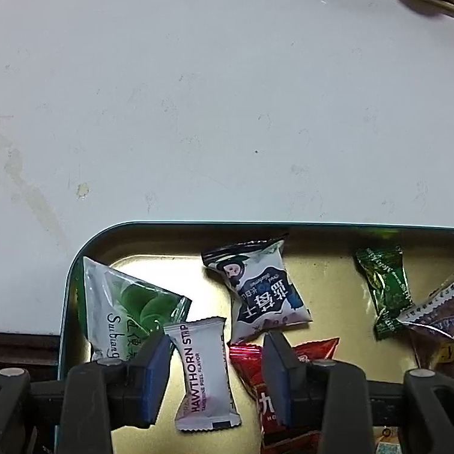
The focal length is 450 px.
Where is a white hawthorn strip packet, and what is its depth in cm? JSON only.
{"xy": [208, 408], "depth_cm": 23.4}
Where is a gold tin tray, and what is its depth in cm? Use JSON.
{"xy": [161, 254], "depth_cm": 27.5}
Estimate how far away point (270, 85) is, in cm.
34.6
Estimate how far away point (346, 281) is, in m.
0.28
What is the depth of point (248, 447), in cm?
23.6
